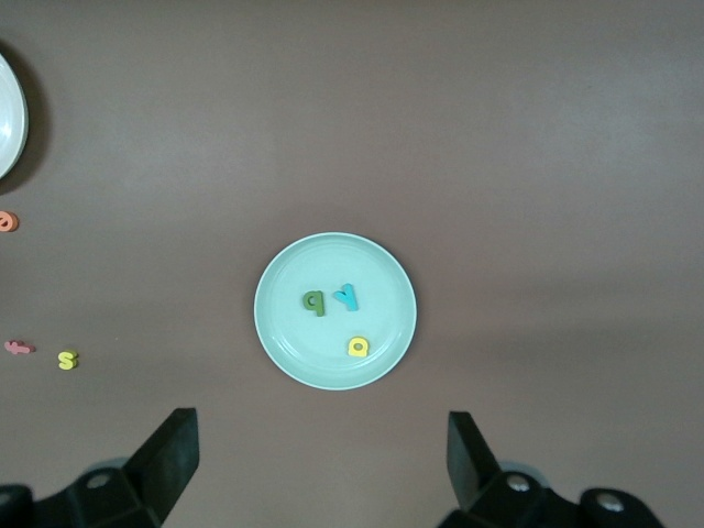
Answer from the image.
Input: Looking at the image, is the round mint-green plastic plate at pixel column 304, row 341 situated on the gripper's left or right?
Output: Left, I think.
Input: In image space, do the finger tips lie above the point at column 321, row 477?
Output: Yes.
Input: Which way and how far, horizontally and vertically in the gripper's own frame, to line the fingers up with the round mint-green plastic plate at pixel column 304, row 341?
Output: Move the gripper 51 millimetres left and 82 millimetres down.
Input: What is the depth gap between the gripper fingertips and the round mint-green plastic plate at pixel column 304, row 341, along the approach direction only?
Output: 380 millimetres from the fingertips.
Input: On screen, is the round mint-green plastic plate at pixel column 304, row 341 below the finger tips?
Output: No.
